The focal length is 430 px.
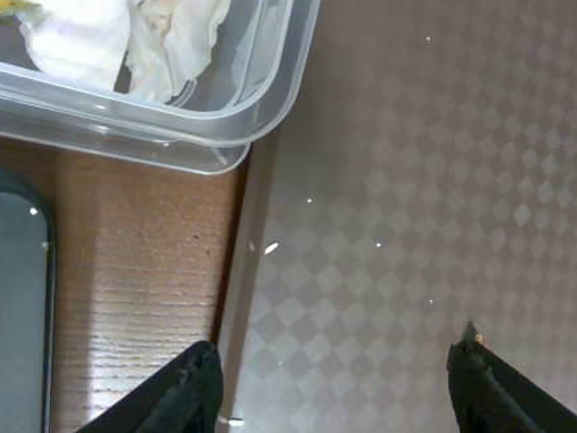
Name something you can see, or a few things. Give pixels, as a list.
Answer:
- clear tub (237, 119)

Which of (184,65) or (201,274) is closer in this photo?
(184,65)

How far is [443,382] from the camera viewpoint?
24.0 cm

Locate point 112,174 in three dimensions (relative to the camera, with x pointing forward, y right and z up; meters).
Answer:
(0.187, -0.073, 0.018)

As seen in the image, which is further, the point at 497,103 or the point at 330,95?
the point at 497,103

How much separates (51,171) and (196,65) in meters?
0.072

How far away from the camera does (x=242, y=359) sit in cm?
20.5

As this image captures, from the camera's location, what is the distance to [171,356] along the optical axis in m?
0.198

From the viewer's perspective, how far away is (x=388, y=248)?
0.226 meters

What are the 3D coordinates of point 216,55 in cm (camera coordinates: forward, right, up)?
(18.9, -3.1, 7.0)

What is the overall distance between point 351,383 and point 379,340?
0.027 metres

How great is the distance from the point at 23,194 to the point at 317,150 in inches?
4.94

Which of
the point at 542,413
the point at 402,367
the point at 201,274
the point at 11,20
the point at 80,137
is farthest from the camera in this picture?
the point at 402,367

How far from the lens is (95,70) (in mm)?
151

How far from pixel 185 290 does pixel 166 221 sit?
0.032 metres

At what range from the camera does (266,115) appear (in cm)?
10.4

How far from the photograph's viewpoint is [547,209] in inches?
10.27

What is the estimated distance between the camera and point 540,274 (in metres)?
0.261
